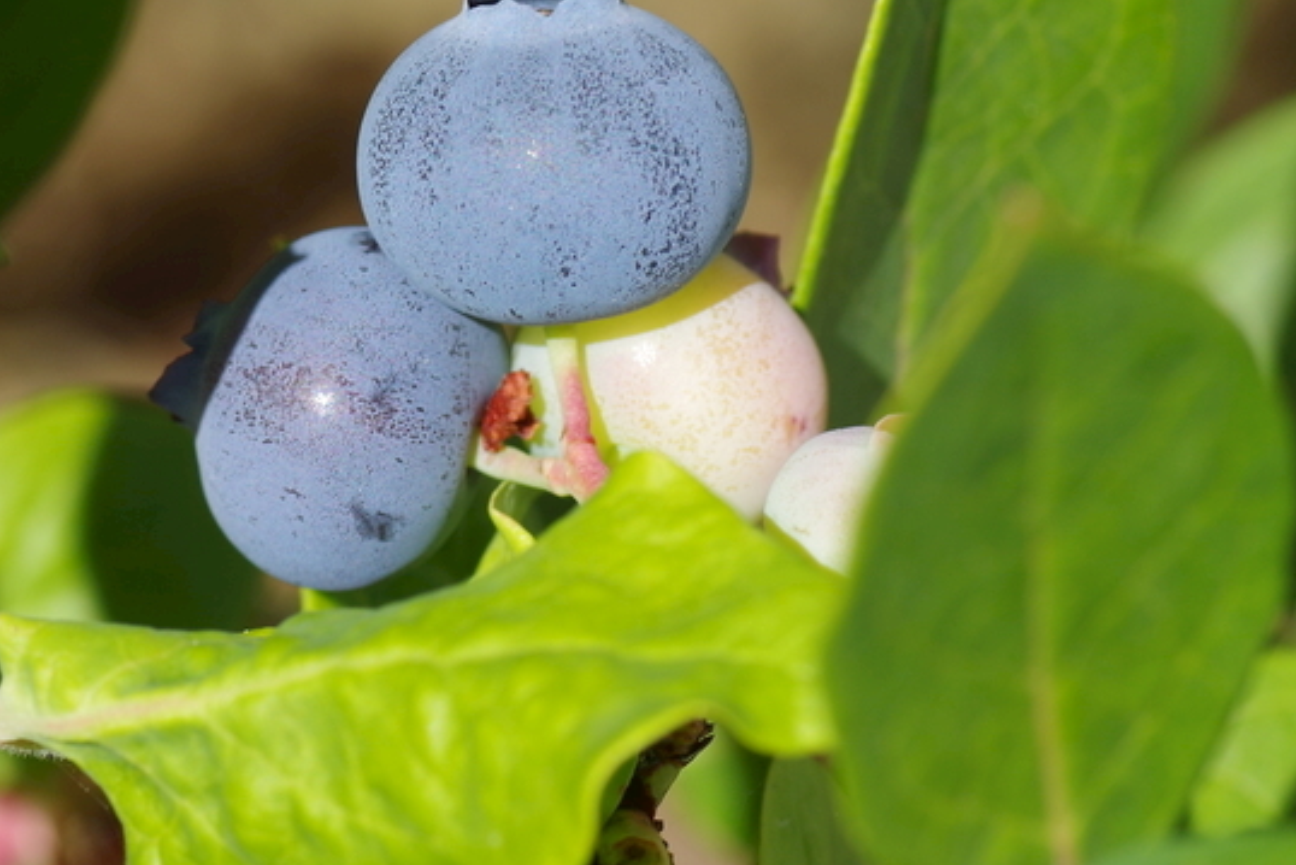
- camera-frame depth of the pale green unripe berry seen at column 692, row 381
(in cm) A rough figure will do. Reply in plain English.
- The depth of the pale green unripe berry seen at column 692, row 381 is 11 centimeters.
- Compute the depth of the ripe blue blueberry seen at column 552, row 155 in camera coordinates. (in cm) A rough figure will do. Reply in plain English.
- The estimated depth of the ripe blue blueberry seen at column 552, row 155 from the camera is 10 centimeters.
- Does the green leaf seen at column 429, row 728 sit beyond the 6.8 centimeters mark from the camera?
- yes
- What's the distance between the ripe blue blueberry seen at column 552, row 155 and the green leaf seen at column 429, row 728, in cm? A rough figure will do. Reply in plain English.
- Measured in 3D, the distance from the ripe blue blueberry seen at column 552, row 155 to the green leaf seen at column 429, row 728 is 2 centimeters.
